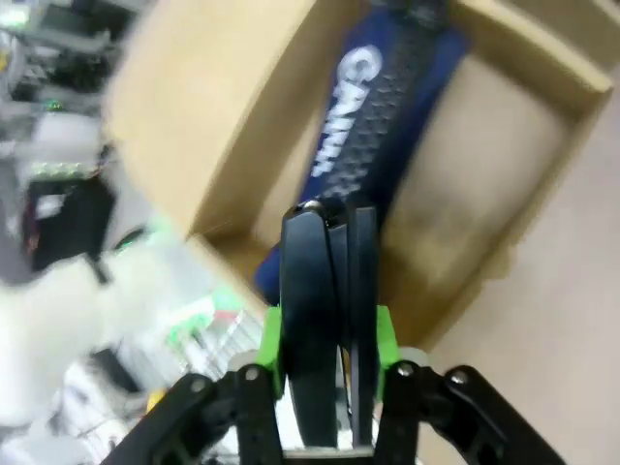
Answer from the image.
- depth reading for the black stapler at (321, 281) (millimeters): 125
- camera range gap the spot at pixel (269, 157) over the spot at pixel (491, 445) (millimeters): 199
- the blue pencil case at (382, 116) observed depth (millimeters): 174
- the spot at pixel (554, 342) depth beyond the spot at pixel (387, 13) (millimeters): 53
- closer to camera (the spot at pixel (79, 294) vs the spot at pixel (46, 324)): spot at pixel (46, 324)
- the spot at pixel (452, 242) depth from viewpoint (millimeters): 249
